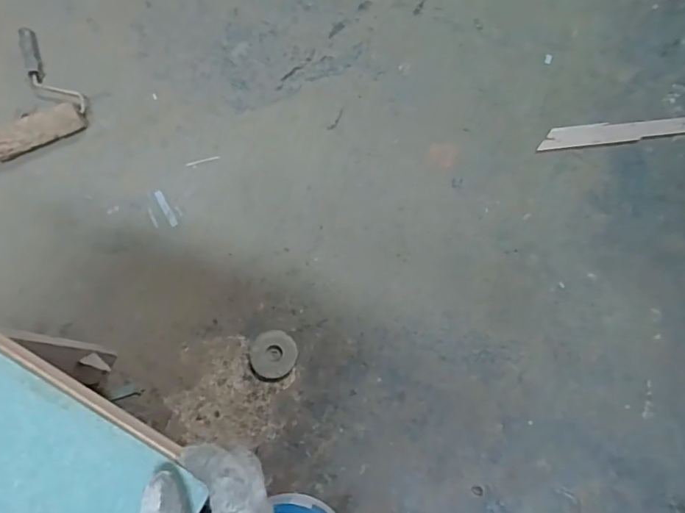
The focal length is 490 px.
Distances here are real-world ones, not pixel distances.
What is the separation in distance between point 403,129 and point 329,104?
20.8 cm

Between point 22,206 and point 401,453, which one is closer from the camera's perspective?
point 401,453

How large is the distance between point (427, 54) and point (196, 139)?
64.6 centimetres

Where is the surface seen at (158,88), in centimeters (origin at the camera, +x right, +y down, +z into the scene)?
(-47.7, -43.8, 130.1)

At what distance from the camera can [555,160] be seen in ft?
3.979

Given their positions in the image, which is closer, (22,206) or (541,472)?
(541,472)

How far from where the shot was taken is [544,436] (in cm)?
108.1

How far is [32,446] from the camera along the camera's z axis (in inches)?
12.99

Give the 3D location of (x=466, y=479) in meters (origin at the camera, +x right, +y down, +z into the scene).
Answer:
(0.269, 0.482, 1.040)

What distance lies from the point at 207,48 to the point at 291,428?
1.003 metres

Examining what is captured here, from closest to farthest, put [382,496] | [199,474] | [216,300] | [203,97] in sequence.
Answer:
[199,474] < [382,496] < [216,300] < [203,97]

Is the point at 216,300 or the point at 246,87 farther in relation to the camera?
the point at 246,87

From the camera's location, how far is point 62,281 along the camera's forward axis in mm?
1163

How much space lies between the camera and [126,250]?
1186 millimetres

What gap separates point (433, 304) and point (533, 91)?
24.70 inches

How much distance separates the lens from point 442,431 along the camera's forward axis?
3.480 ft

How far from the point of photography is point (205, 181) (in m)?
1.224

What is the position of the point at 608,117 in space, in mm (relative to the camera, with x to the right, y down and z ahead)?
(688, -360, 1223)

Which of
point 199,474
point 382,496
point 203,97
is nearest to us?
point 199,474

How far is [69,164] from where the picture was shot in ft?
4.098

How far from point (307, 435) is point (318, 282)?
0.343 m

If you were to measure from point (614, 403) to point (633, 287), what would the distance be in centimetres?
28.0

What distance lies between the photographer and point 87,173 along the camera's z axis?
1245 millimetres
